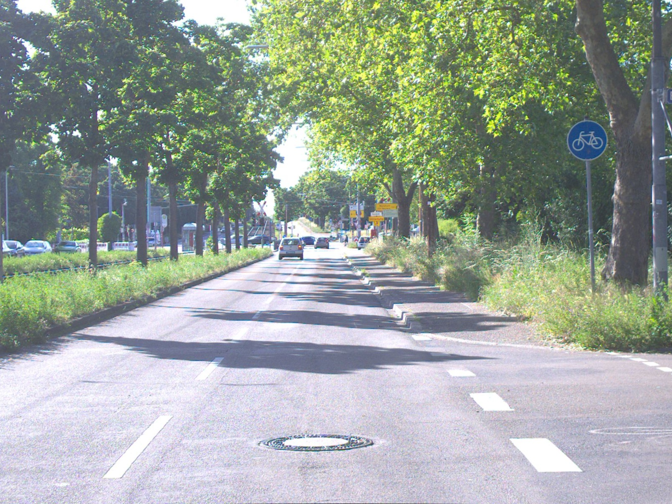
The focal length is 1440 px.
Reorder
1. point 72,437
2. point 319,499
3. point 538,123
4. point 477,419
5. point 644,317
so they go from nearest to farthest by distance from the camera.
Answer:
point 319,499
point 72,437
point 477,419
point 644,317
point 538,123

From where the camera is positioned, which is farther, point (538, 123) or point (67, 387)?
point (538, 123)

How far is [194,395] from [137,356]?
4558 mm

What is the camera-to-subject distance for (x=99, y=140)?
105 feet

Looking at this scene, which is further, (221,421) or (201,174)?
(201,174)

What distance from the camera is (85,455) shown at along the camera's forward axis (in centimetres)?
968

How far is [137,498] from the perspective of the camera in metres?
8.07

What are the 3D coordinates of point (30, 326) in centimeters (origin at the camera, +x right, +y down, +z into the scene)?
(-418, 102, 1969)

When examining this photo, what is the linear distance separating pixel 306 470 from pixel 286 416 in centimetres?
280

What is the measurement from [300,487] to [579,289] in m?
13.5

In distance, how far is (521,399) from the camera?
12.7m

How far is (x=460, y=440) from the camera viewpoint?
33.7 feet

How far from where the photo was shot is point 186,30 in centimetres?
4274

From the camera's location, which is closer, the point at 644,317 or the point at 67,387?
the point at 67,387

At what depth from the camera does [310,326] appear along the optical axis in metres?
23.8

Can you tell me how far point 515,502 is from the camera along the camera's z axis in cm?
794

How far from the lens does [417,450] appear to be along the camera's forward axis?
32.4ft

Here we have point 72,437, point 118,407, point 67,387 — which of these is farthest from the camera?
point 67,387

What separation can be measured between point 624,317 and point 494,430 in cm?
775

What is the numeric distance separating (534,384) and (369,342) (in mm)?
6337

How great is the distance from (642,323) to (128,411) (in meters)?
8.15

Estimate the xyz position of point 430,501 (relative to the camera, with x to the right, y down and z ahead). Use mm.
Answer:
(521, 1372, 7970)

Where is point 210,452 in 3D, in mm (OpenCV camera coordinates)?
(-858, 1362, 9823)
